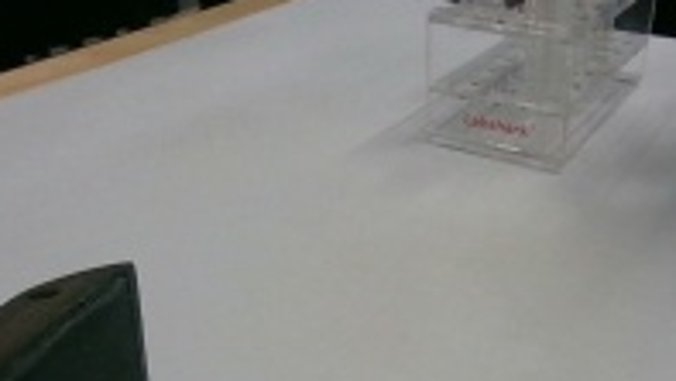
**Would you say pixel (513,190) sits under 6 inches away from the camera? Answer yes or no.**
No.

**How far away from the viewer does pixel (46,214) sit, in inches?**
~14.5 inches.

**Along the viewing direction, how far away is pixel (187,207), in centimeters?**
~36.9 centimeters.

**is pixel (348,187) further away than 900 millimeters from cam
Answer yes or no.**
No.

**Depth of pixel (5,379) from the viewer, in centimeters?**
~6.6 centimeters.

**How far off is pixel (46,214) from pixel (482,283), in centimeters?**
~20.6 centimeters.

